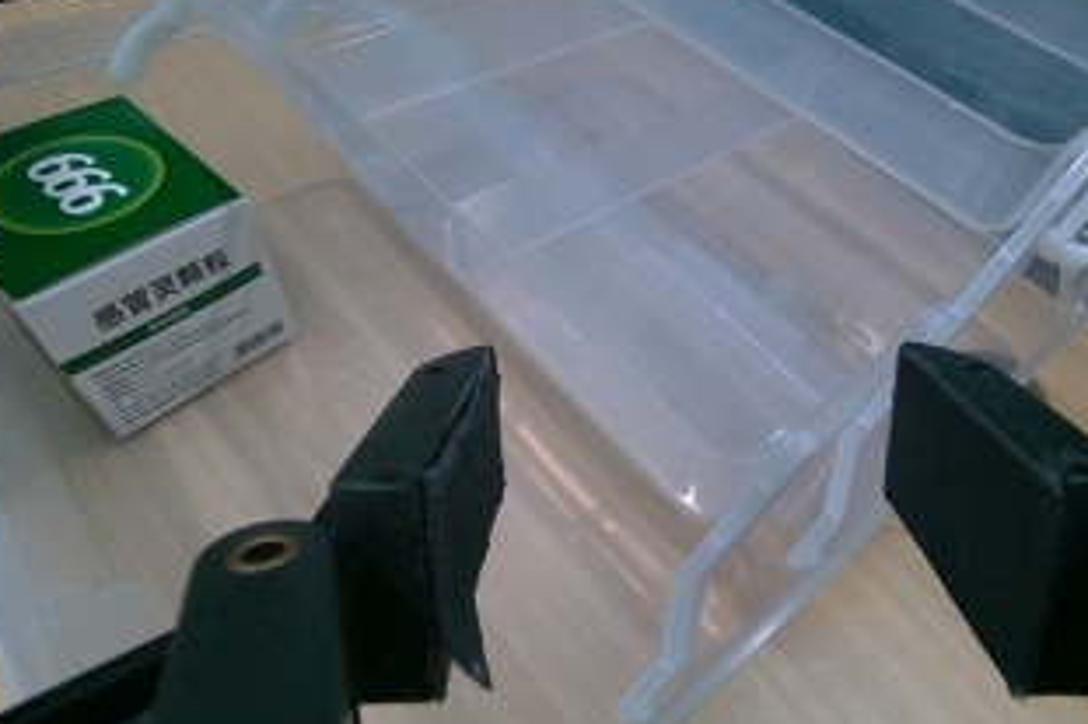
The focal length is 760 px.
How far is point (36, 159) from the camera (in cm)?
27.4
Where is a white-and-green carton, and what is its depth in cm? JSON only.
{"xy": [99, 222], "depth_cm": 25.8}
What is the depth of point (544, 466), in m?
0.301
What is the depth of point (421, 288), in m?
0.354
